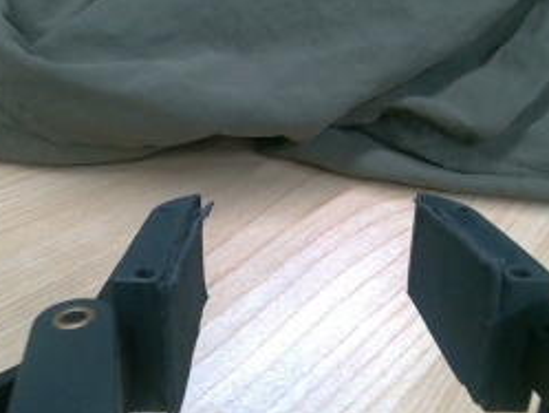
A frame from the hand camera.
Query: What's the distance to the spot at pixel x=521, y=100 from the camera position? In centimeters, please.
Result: Roughly 21.8 centimeters
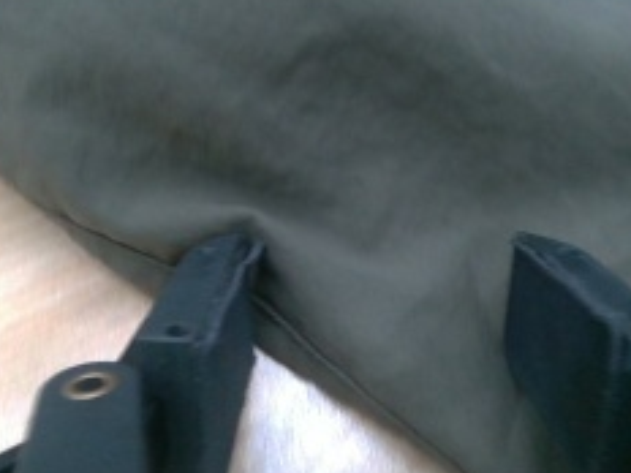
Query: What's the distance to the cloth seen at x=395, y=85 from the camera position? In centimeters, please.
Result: Roughly 9.7 centimeters
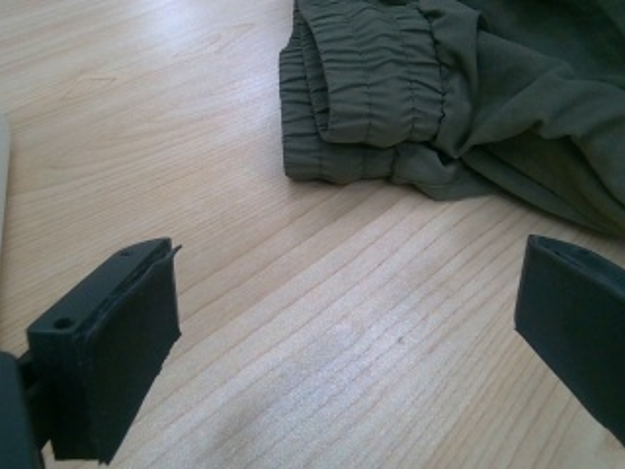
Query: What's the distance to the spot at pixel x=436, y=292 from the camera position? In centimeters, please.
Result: Roughly 16.4 centimeters
